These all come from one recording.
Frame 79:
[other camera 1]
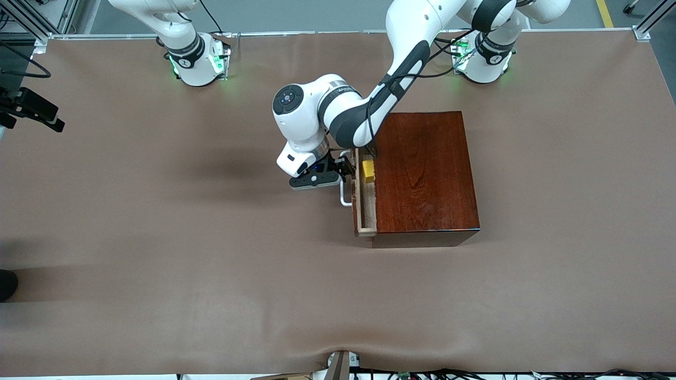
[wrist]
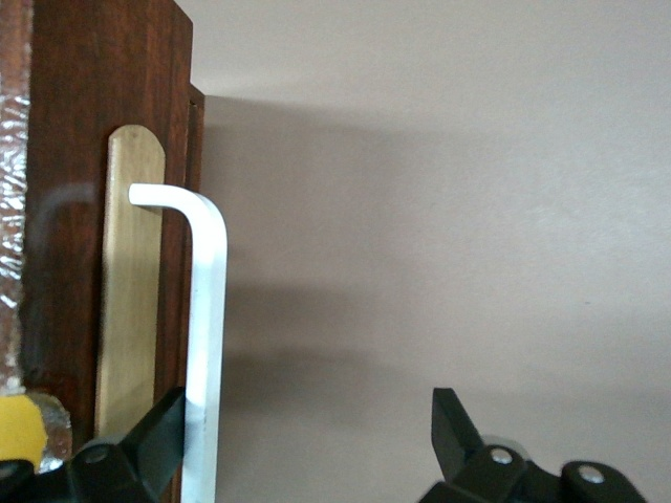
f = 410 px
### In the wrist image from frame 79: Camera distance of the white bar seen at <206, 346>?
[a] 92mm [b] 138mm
[b] 138mm

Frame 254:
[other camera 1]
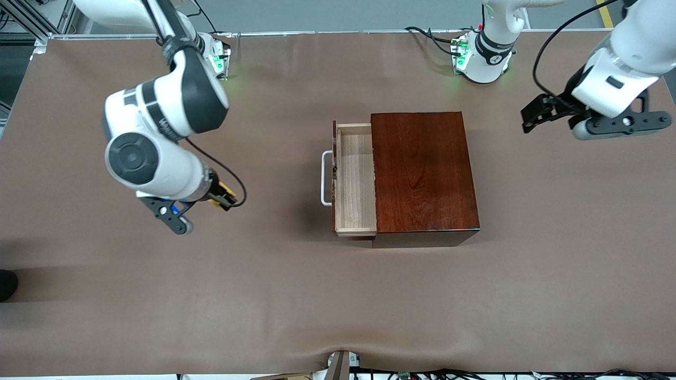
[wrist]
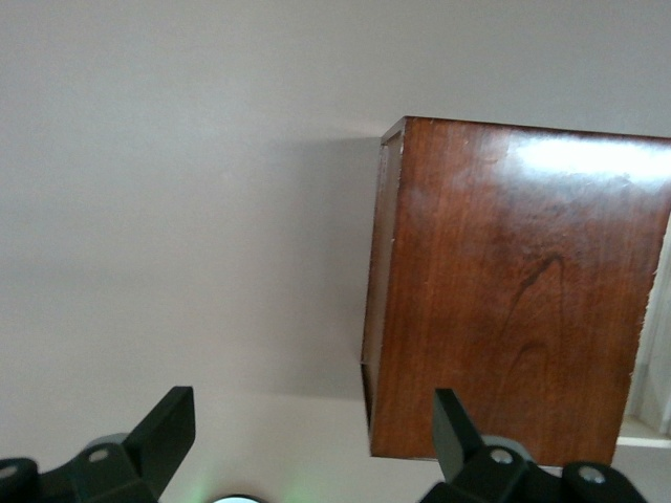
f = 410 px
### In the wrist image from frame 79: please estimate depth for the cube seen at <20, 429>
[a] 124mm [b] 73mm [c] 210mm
[a] 124mm

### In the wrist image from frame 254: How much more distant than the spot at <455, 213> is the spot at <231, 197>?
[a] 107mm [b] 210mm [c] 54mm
[b] 210mm

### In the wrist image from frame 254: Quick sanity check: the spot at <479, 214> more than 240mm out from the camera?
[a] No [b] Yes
[b] Yes

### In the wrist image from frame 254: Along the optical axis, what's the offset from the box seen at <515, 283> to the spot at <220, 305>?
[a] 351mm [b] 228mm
[b] 228mm

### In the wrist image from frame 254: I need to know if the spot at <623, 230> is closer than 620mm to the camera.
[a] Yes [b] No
[a] Yes

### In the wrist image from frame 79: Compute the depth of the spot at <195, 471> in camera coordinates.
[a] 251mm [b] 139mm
[b] 139mm

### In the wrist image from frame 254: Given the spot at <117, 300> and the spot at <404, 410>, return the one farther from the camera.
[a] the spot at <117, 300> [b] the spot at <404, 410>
[a] the spot at <117, 300>

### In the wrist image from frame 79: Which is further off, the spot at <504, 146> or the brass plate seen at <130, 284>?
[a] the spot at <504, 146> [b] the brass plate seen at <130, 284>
[a] the spot at <504, 146>

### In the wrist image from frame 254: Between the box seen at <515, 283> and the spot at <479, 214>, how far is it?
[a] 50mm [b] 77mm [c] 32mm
[b] 77mm

